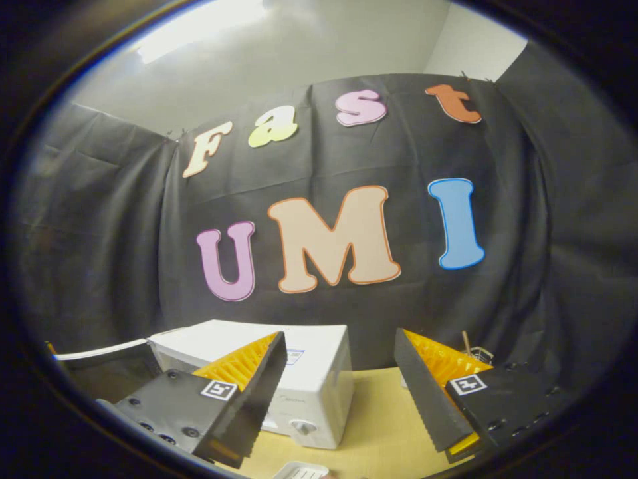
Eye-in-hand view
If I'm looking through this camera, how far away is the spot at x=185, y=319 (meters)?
Approximately 0.780m

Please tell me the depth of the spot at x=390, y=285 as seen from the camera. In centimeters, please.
Approximately 56.5cm

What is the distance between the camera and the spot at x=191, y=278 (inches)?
Approximately 31.0in

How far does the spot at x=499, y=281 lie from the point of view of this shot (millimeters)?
Approximately 469mm

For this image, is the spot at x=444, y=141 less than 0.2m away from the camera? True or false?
False

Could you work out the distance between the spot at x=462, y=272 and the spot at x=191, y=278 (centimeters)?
Approximately 100.9cm

